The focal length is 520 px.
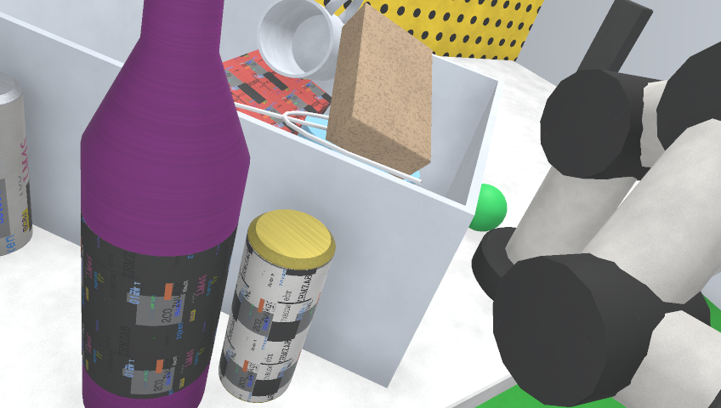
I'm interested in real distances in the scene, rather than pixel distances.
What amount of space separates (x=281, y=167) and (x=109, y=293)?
12.8 cm

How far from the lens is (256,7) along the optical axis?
1.969 ft

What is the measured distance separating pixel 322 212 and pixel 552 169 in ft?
0.838

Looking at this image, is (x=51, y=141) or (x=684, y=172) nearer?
(x=684, y=172)

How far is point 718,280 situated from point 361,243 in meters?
2.602

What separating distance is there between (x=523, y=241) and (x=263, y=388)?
0.965 ft

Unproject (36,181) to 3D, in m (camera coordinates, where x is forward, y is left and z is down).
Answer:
(0.411, 0.254, -0.018)

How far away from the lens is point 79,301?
389mm

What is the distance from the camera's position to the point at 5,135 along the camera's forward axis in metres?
0.350

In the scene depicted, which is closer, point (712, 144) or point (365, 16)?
point (712, 144)

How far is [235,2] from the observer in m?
0.605

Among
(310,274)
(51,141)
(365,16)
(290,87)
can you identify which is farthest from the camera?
(290,87)

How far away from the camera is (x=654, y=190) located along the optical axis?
0.341m

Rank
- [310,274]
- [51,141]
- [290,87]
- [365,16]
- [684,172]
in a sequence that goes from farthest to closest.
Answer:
[290,87]
[365,16]
[51,141]
[684,172]
[310,274]

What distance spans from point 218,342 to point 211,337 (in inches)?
3.53

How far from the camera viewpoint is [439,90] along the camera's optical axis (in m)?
0.583

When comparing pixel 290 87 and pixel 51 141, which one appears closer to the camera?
pixel 51 141

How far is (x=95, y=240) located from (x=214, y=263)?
55mm

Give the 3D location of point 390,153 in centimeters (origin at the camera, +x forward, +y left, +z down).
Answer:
(40.9, -2.4, -3.9)

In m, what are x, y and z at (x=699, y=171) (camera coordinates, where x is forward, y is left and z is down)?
(0.331, -0.214, -0.021)

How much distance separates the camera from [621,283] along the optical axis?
309mm

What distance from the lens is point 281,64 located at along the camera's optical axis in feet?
1.724

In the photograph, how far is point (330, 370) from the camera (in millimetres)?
403
